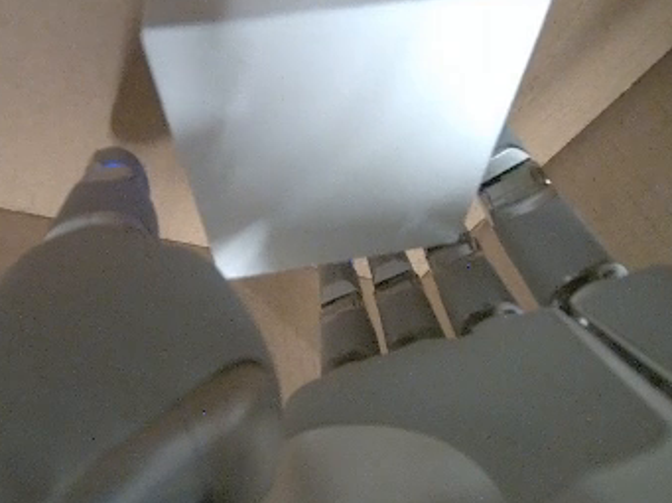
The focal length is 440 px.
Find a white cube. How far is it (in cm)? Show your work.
Location: (341, 60)
Edge pixels: (157, 87), (542, 24)
Apparent size = sqrt((542 - 157)**2 + (87 - 24)**2) = 390 px
Actual size ~ 6.9 cm
Distance from the camera = focal length * actual size / apparent size = 440 * 6.9 / 390 = 7.8 cm
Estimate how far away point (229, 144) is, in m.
0.088
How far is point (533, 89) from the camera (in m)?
0.182
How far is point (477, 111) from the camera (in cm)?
9.0
